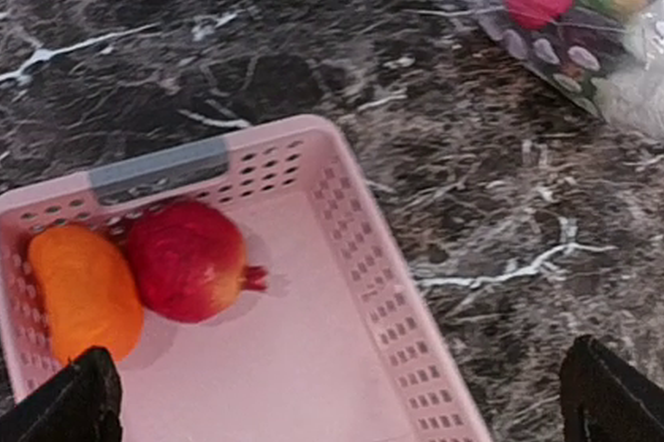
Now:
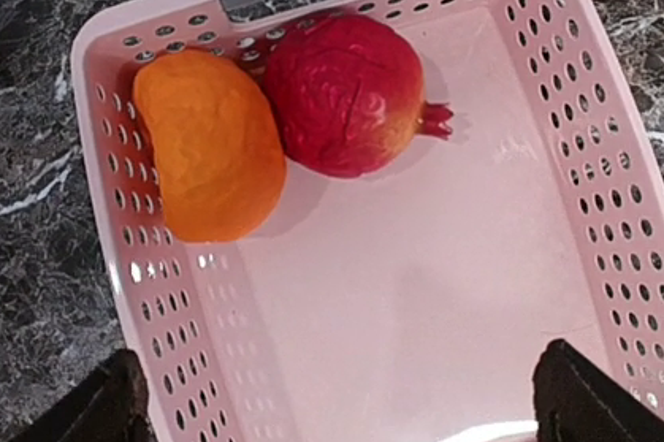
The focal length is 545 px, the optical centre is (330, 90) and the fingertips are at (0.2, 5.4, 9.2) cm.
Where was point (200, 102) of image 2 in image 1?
[78, 263]
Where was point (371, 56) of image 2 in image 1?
[202, 232]
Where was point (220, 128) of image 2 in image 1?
[92, 283]
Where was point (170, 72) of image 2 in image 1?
[56, 240]
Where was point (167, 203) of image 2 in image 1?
[54, 336]
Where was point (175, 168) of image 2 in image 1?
[60, 312]
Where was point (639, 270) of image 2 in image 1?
[426, 381]
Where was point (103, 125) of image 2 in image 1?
[8, 279]
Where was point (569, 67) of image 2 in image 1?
[358, 234]
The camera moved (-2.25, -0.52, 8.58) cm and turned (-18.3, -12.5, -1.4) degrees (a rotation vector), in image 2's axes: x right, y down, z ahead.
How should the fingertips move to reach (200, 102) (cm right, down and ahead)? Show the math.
In image 1: (78, 263)
Lens distortion: too large to triangulate
Depth ≈ 20.1 cm
Right of the camera = (x − centre x) × depth ÷ focal length = (200 − 330) × 20.1 ÷ 545 = -4.8 cm
Down from the camera = (y − centre y) × depth ÷ focal length = (102 − 90) × 20.1 ÷ 545 = 0.4 cm
From the fingertips = (right, down, depth) − fingertips = (-4.8, 0.4, 20.1) − (0.2, 5.4, 9.2) = (-5.0, -5.0, 10.9) cm
Between the fingers? no
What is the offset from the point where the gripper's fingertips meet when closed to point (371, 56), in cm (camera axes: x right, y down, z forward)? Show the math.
In image 1: (202, 232)
Lens distortion: too large to triangulate
Depth ≈ 21.9 cm
Right of the camera = (x − centre x) × depth ÷ focal length = (371 − 330) × 21.9 ÷ 545 = 1.6 cm
Down from the camera = (y − centre y) × depth ÷ focal length = (56 − 90) × 21.9 ÷ 545 = -1.4 cm
From the fingertips = (right, down, depth) − fingertips = (1.6, -1.4, 21.9) − (0.2, 5.4, 9.2) = (1.4, -6.8, 12.7) cm
Between the fingers? no
